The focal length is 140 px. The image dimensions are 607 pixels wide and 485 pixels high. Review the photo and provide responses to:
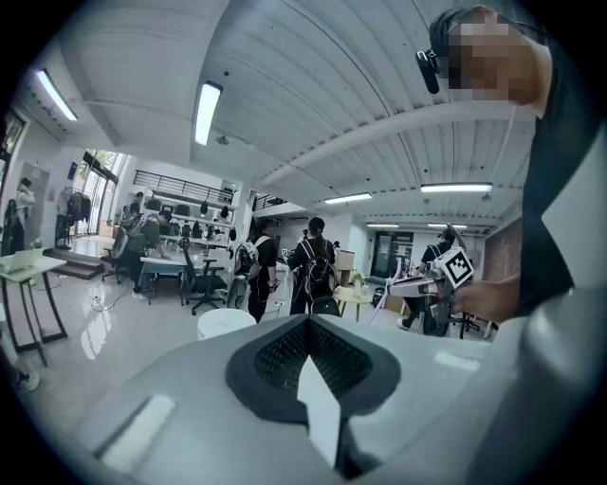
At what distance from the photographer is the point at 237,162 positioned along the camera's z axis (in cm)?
282.3

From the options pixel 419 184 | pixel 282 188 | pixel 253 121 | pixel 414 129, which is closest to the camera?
pixel 414 129

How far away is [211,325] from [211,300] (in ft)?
7.575

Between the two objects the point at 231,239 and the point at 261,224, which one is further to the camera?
the point at 231,239

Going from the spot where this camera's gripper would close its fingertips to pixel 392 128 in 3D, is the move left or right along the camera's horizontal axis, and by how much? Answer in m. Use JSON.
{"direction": "right", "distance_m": 0.991}

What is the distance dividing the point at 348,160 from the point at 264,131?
4.937 ft

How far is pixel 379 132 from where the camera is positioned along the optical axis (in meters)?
1.334

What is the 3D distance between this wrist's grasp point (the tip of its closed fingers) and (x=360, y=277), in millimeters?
1779

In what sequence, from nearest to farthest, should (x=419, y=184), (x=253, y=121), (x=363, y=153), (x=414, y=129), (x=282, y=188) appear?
1. (x=414, y=129)
2. (x=253, y=121)
3. (x=363, y=153)
4. (x=419, y=184)
5. (x=282, y=188)

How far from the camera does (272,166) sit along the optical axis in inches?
114.31

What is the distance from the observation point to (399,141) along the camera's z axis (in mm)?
1544

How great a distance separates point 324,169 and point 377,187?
4.377 ft

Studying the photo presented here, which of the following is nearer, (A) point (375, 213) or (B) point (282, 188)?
(B) point (282, 188)

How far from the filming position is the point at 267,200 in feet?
18.477

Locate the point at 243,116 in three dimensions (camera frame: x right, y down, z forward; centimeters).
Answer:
(-85.1, -176.8, 152.4)

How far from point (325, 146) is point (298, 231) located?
328.9 cm

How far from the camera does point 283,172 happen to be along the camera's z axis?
2.853 meters

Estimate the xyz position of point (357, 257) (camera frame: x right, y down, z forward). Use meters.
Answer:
(1.779, 0.466, 4.669)

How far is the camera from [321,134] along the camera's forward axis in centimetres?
180.4

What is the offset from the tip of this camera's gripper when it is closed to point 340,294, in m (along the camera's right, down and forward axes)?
(0.447, 0.580, 1.593)

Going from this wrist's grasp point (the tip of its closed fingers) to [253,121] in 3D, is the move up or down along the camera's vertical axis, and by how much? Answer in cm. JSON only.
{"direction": "up", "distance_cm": 179.9}

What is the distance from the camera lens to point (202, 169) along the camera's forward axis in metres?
2.731

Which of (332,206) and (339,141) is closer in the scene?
(339,141)

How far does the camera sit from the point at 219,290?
2459mm

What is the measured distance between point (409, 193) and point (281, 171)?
290.7cm

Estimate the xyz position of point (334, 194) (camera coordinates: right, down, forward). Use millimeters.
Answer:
(849, -1390, 3908)

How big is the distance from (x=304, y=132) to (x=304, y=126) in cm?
11.4
